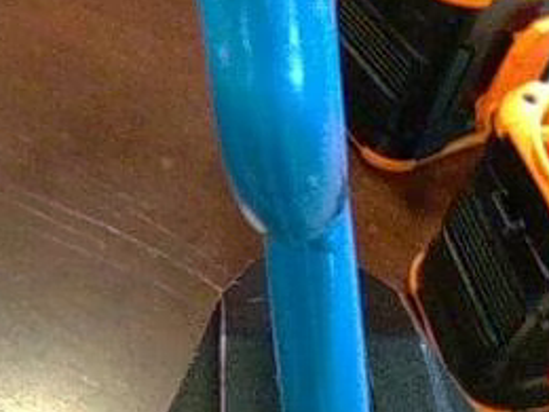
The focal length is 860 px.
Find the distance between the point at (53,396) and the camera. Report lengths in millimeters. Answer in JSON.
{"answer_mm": 230}
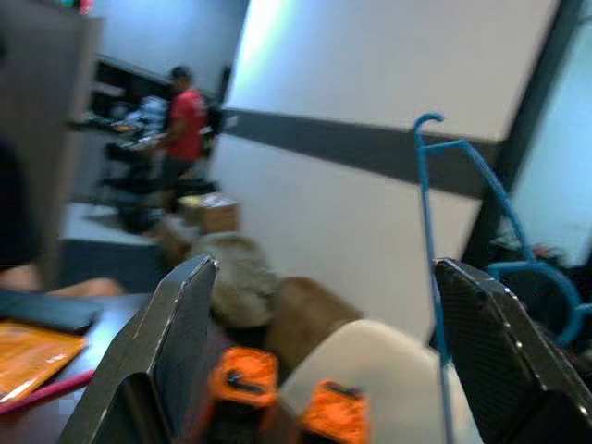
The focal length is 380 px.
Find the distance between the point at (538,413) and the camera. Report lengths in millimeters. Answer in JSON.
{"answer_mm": 68}
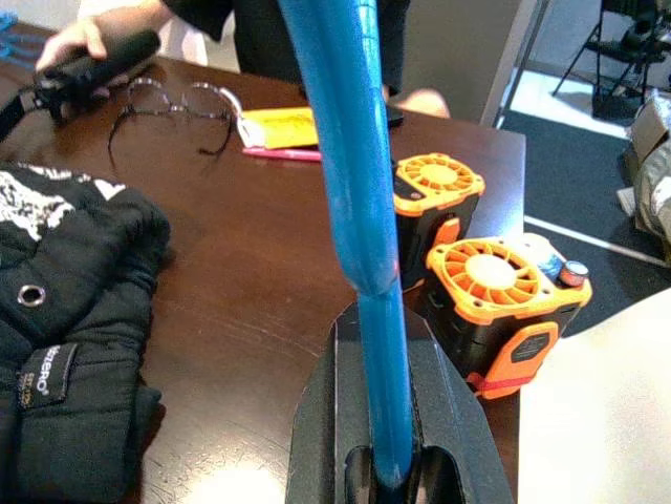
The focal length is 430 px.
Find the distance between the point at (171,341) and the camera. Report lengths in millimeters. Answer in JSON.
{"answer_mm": 273}
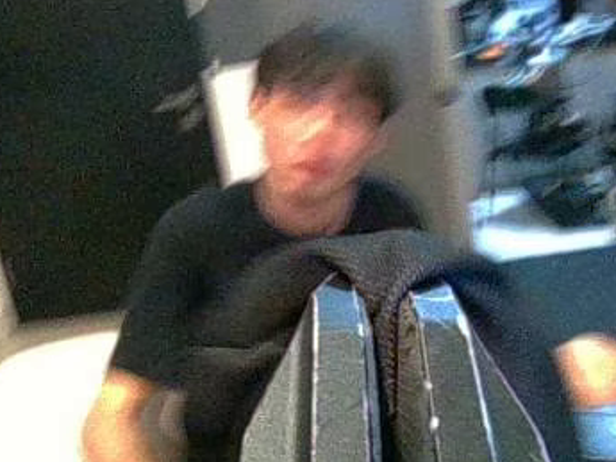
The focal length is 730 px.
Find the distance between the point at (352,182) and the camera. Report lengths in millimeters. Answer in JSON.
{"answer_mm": 878}
